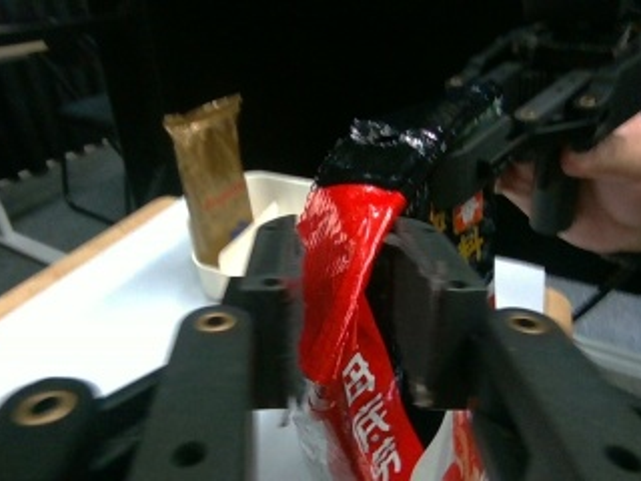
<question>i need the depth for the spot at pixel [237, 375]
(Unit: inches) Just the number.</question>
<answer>2.4</answer>
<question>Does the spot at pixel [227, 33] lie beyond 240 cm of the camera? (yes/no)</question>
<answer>No.</answer>
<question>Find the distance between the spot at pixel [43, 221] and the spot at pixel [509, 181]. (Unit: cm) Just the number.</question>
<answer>209.0</answer>
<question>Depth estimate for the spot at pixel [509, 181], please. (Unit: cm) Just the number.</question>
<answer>25.2</answer>
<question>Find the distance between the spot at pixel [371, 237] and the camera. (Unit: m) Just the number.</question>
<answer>0.105</answer>
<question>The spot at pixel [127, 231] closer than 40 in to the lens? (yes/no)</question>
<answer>Yes.</answer>
